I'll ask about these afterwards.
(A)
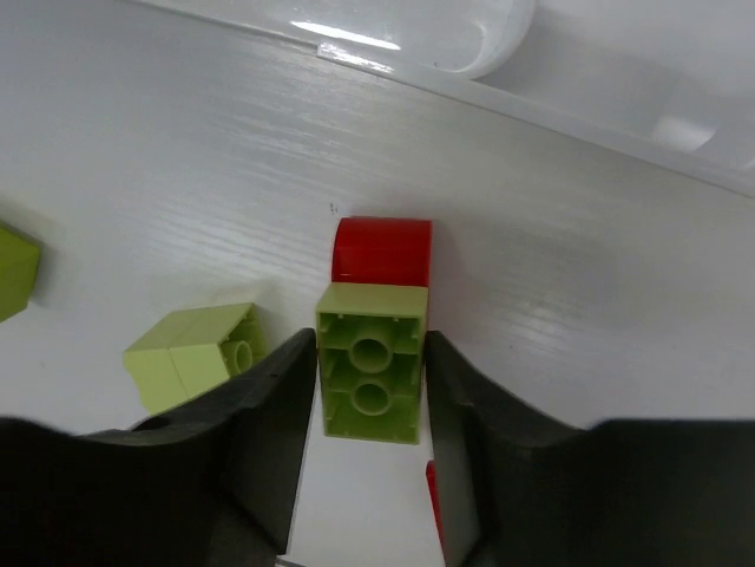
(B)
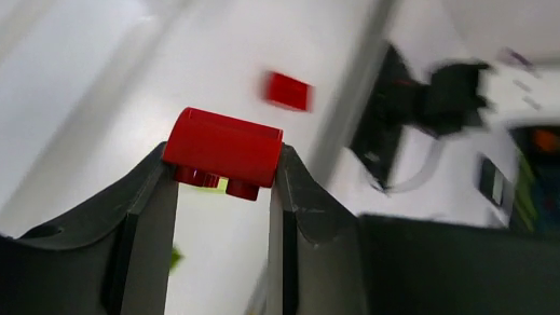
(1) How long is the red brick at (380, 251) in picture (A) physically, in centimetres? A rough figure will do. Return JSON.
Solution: {"estimate_cm": 3}
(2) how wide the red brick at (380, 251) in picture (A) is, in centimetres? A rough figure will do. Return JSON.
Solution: {"estimate_cm": 2}
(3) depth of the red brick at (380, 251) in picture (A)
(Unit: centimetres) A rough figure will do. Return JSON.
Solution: {"estimate_cm": 15}
